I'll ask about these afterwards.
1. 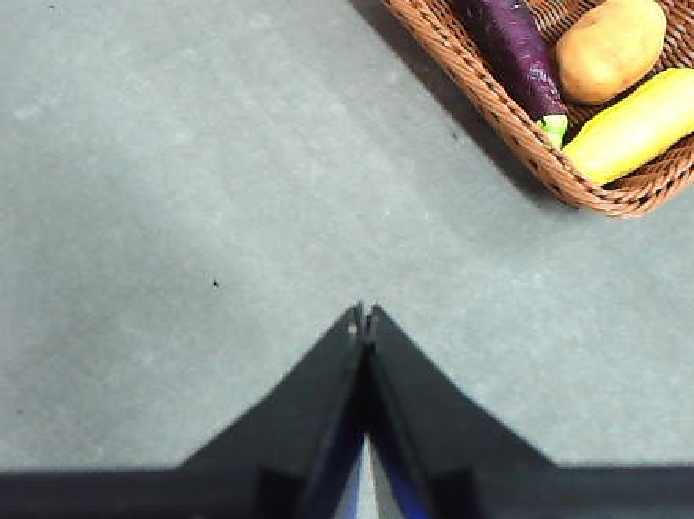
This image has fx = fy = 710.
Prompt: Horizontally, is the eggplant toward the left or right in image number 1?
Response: right

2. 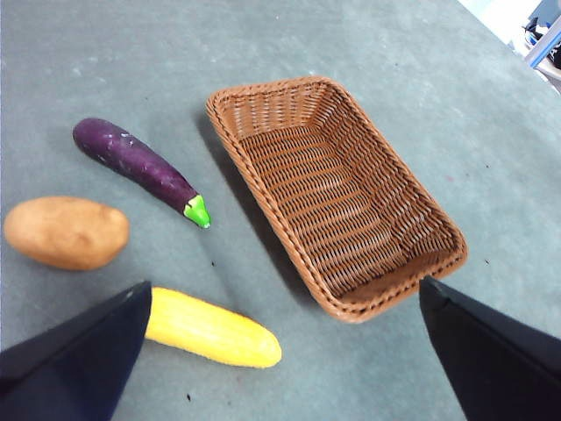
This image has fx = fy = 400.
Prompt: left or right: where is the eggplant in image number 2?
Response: left

